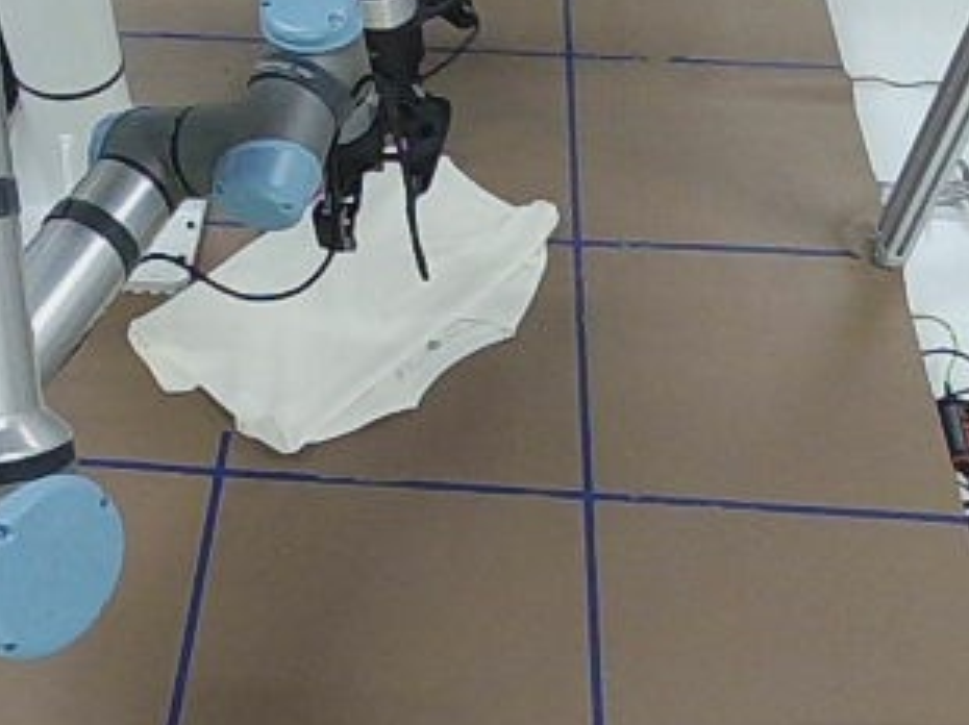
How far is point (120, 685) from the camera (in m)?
1.104
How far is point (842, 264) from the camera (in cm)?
143.8
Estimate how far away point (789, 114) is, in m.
1.621
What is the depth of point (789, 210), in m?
1.498
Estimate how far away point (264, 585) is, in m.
1.167
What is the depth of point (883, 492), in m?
1.239
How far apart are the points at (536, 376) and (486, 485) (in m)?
0.169
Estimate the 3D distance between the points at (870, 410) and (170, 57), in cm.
109.4
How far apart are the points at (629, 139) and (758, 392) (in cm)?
46.8
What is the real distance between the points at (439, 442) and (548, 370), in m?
0.170
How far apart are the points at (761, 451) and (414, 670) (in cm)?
47.2
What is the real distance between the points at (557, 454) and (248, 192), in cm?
53.0
